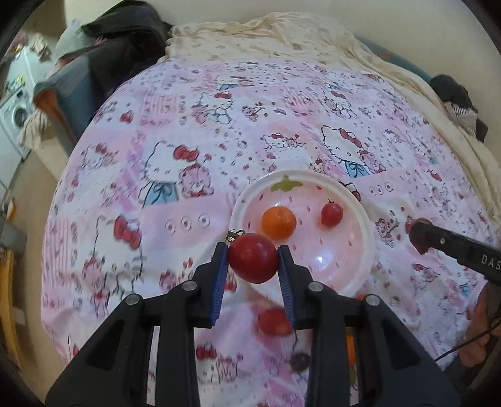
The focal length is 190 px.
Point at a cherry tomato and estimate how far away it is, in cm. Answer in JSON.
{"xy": [332, 214], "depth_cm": 25.2}
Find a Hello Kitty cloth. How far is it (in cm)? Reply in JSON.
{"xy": [194, 150], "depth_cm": 29.7}
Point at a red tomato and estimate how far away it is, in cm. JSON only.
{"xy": [253, 261], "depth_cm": 10.9}
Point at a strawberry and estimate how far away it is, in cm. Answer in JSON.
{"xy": [275, 322], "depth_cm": 16.4}
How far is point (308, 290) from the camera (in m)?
0.07
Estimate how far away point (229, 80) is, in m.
0.46
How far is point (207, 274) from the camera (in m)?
0.09
